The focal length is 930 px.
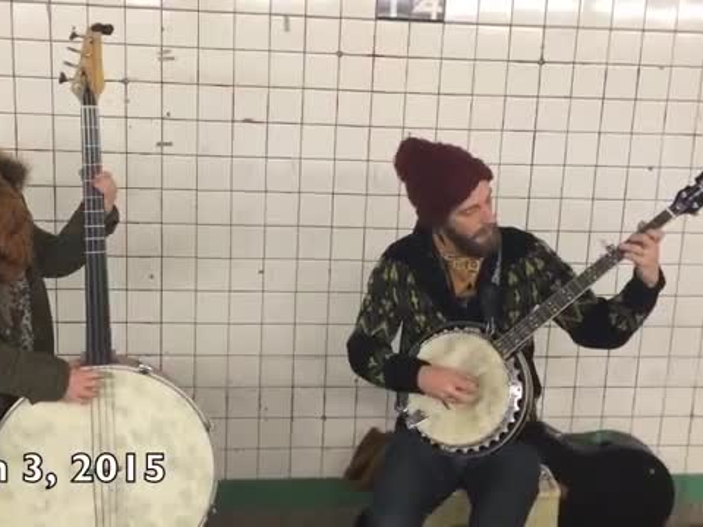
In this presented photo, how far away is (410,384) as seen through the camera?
223 centimetres

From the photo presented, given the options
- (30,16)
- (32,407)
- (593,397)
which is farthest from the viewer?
(593,397)

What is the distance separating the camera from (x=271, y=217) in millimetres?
2719

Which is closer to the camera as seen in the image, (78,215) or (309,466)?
(78,215)

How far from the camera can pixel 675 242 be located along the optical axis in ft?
9.60

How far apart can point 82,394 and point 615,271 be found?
66.5 inches

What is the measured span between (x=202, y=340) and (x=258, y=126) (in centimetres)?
66

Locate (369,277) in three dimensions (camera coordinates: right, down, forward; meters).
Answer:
(0.05, 0.04, 2.57)

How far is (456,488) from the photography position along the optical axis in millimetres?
2309

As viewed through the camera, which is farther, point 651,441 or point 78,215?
point 651,441

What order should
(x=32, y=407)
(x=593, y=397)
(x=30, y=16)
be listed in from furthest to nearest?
1. (x=593, y=397)
2. (x=30, y=16)
3. (x=32, y=407)

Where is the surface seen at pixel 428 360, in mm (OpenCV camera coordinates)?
(188, 239, 2283)

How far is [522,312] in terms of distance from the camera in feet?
7.73

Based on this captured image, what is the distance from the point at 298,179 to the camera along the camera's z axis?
2.70 metres

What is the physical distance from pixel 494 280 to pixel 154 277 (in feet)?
3.29

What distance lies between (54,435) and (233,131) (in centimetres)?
102

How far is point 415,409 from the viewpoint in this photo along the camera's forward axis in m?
2.30

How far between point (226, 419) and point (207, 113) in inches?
36.6

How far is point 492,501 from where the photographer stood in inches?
86.8

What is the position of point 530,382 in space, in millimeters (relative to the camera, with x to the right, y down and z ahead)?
(430, 287, 2245)

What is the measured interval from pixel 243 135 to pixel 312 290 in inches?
20.0

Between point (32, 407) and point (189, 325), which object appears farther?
point (189, 325)

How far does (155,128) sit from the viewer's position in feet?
8.55
